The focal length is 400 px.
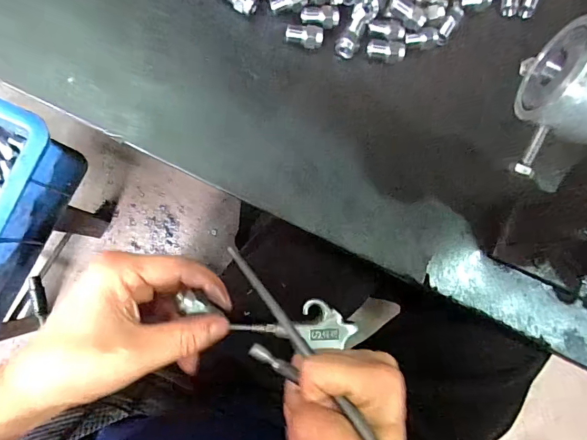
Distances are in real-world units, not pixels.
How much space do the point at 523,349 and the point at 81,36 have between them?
18.97 inches

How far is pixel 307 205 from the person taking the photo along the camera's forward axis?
321 mm

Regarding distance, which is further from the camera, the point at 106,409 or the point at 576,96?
the point at 106,409

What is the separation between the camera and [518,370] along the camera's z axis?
1.321ft

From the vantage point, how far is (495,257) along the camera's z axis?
333 millimetres

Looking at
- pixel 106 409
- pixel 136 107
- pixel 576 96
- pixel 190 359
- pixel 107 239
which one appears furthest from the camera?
pixel 107 239

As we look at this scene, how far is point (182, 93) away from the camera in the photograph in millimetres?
318

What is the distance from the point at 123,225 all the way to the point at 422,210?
70.2cm

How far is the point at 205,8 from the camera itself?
0.320 metres

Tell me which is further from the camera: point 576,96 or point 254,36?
point 254,36

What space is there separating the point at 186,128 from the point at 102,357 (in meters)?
0.181

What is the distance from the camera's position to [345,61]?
33.6 centimetres

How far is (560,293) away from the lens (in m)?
0.343

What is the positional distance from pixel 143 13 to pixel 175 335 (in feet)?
0.818

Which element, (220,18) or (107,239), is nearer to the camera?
(220,18)

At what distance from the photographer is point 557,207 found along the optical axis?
0.999ft

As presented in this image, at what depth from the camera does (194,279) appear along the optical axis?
0.241m

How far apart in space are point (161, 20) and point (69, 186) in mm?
268

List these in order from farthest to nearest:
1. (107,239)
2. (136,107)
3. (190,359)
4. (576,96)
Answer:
(107,239), (136,107), (190,359), (576,96)

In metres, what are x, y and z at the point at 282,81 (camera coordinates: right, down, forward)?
(-0.009, -0.112, 0.328)

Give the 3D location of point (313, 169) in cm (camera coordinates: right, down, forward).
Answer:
(1.6, -4.1, 32.4)

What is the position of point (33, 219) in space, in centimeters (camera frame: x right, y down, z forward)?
(-29.2, -0.1, 45.2)

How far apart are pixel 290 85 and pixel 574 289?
294mm
